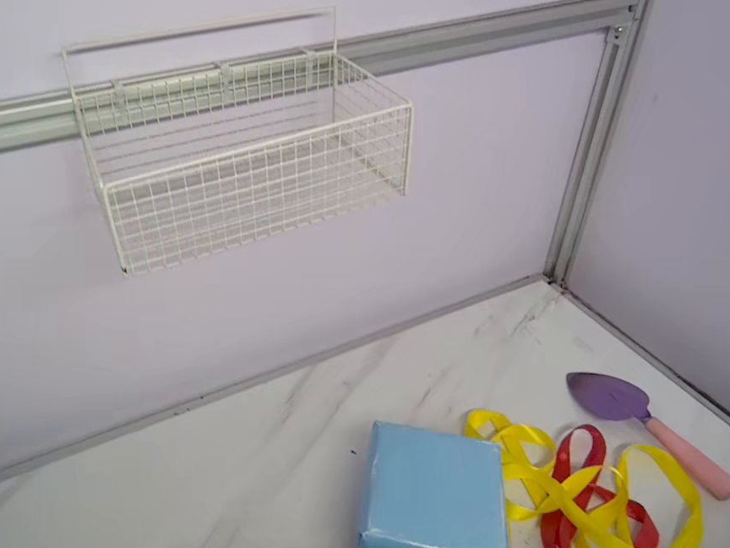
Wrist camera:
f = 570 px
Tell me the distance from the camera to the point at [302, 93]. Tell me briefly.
Estimated at 61.2 centimeters.

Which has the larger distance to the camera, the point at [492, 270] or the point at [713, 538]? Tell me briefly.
The farther one is the point at [492, 270].

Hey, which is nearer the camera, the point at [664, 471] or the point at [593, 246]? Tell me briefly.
The point at [664, 471] sits closer.

